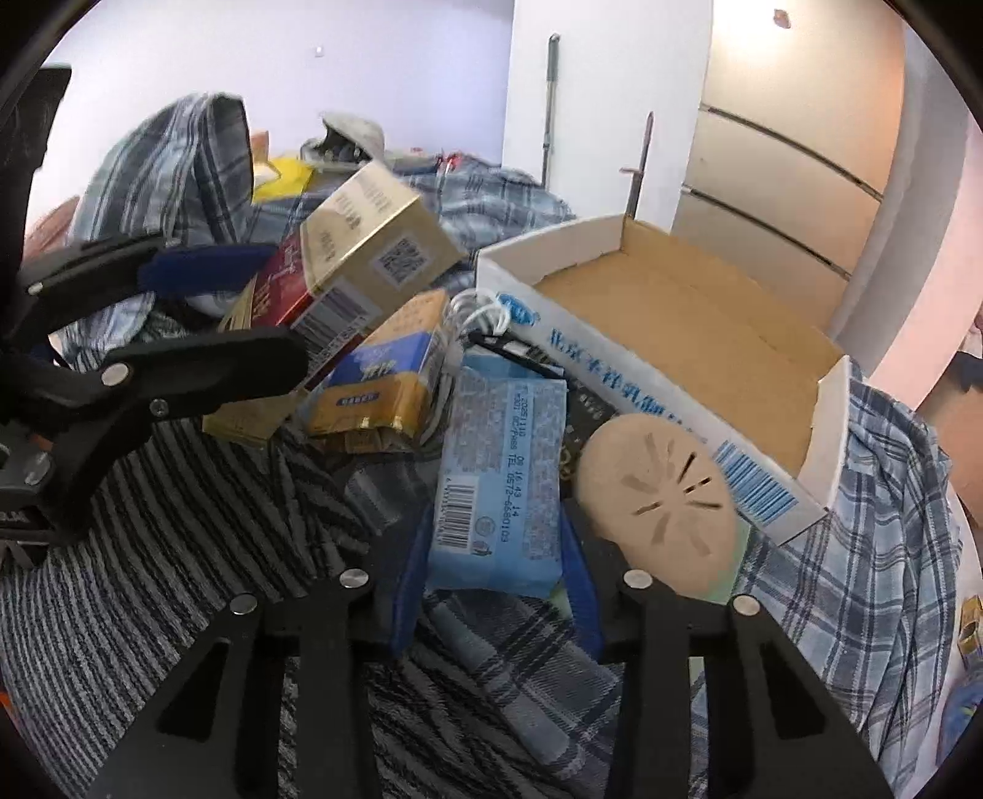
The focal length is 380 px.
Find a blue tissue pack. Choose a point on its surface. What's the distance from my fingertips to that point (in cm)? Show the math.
Where the fingertips would meet: pixel (493, 514), depth ~ 12.9 cm
Blue tissue pack: pixel (496, 509), depth ~ 10.9 cm
Ahead = object depth - fingertip depth = 10.9 - 12.9 = -2.0 cm
Right of the fingertips ~ 0.1 cm
Down from the fingertips ~ -0.7 cm
Distance = sqrt(ahead**2 + right**2 + down**2) = sqrt((-2.0)**2 + 0.1**2 + (-0.7)**2) = 2.1 cm
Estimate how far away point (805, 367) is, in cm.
23.1
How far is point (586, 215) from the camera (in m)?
1.48
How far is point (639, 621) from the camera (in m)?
0.06
